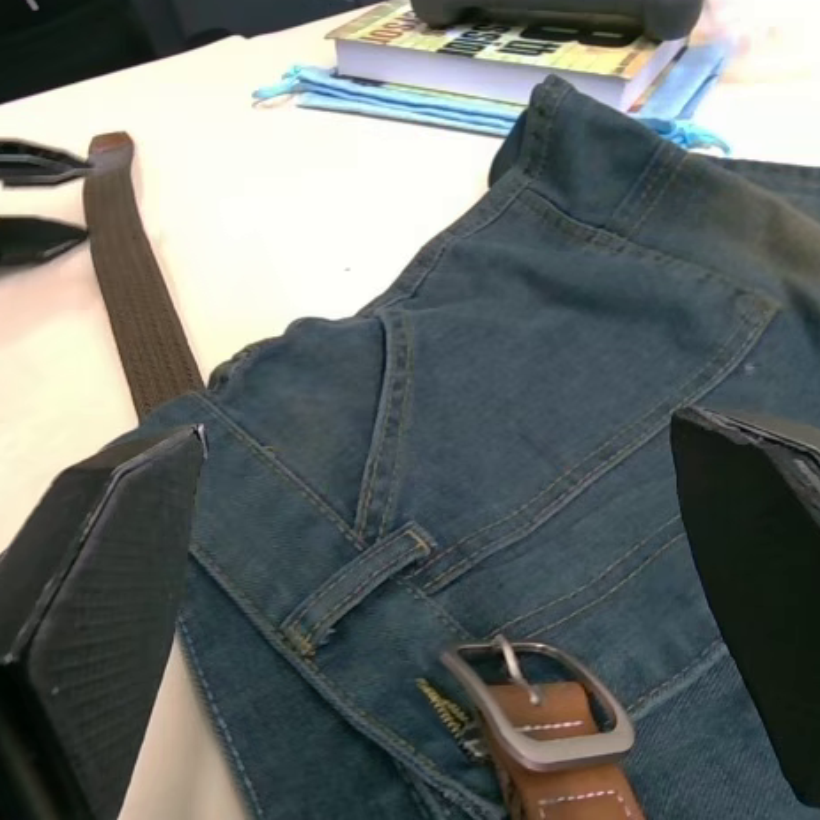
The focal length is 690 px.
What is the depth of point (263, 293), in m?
0.356
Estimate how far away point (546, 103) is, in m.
0.340
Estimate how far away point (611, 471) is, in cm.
24.0
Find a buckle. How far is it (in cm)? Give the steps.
Position in the image: (542, 705)
Edges: (484, 643), (595, 762)
Span in pixels = sqrt((595 - 484)**2 + (762 - 643)**2) = 163 px
True span ~ 4.0 cm
Distance = focal length * true span / span in pixels = 690 * 4.0 / 163 = 16.9 cm
